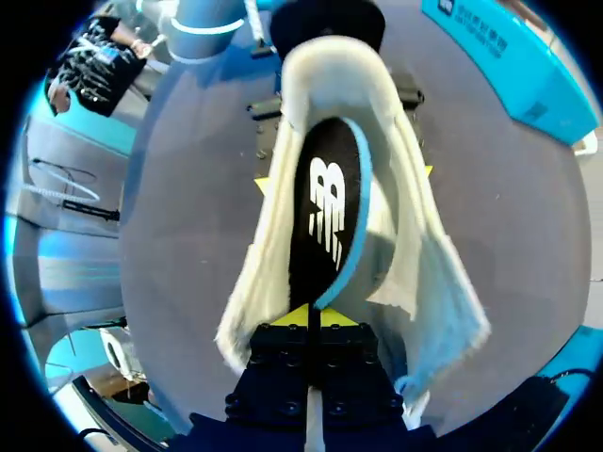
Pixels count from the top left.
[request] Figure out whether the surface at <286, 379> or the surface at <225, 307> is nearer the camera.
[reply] the surface at <286, 379>
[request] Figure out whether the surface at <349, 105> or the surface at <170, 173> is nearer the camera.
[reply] the surface at <349, 105>
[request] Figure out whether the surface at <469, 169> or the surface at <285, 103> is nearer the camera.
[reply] the surface at <285, 103>
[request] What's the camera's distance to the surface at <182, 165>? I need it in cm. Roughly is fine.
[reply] 20cm
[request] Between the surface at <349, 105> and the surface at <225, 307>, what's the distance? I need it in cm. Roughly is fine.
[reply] 19cm
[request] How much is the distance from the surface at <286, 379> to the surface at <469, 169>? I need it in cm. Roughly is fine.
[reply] 22cm
